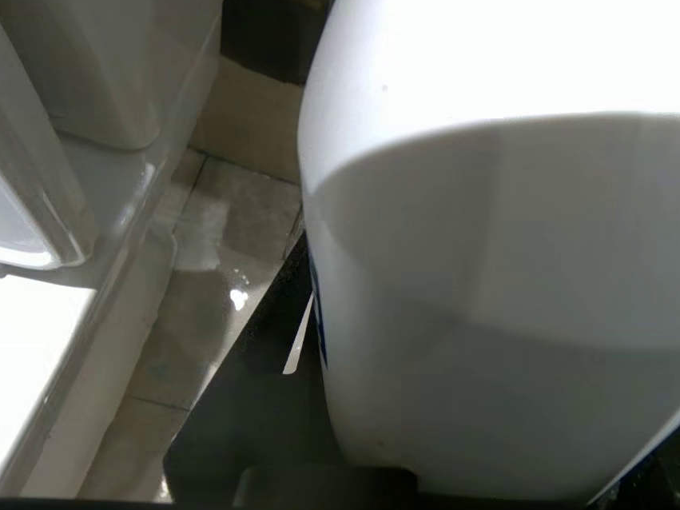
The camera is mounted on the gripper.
### what is distance between point (x=45, y=153) and point (x=22, y=276)
(Unit: centimeters)
The estimated distance from point (x=22, y=276) to point (x=45, y=153) is 11.8 centimeters.

### Looking at this photo, what's the depth of point (x=217, y=253) (centimeters)?
From where the picture was taken, point (x=217, y=253) is about 82.2 centimeters away.

### What's the z-distance of point (x=109, y=477) from the camera (centimeters)?
The distance from the camera to point (x=109, y=477) is 67.5 centimeters.

### Which is the far one, point (x=0, y=245) or point (x=226, y=234)?
As for point (x=0, y=245) and point (x=226, y=234), the farther away is point (x=226, y=234).

### what depth is point (x=45, y=153) at
(Unit: centimeters)
The z-distance from the camera to point (x=45, y=153) is 24.2 centimeters.

